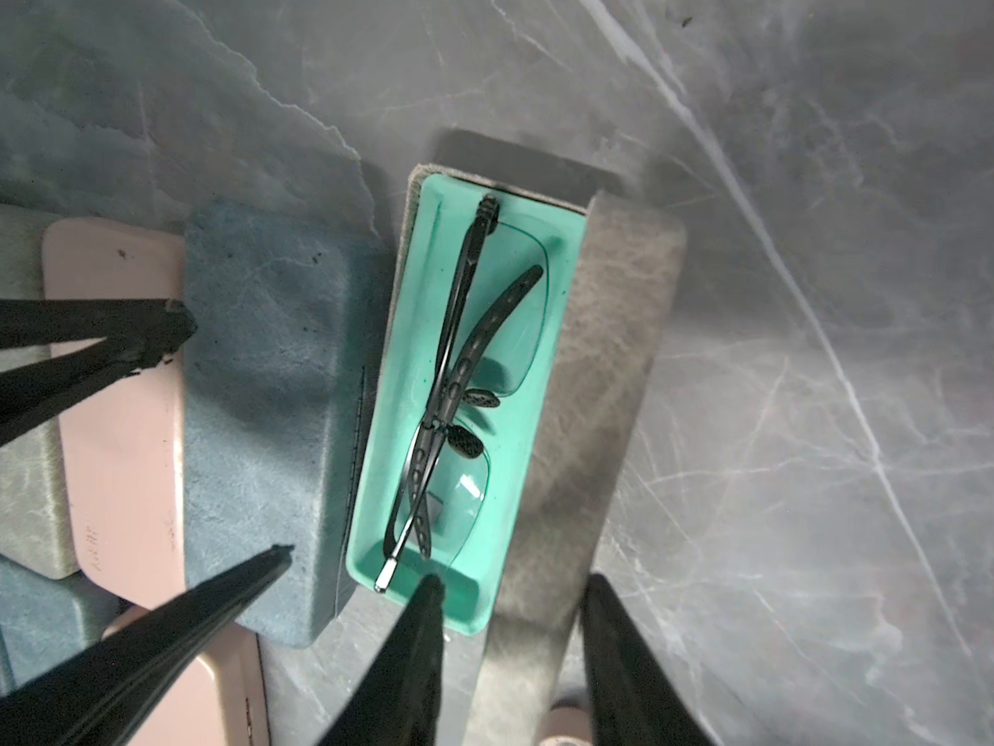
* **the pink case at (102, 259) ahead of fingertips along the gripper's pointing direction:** 10 cm.
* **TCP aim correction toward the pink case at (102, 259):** Left by 15 cm and up by 5 cm.
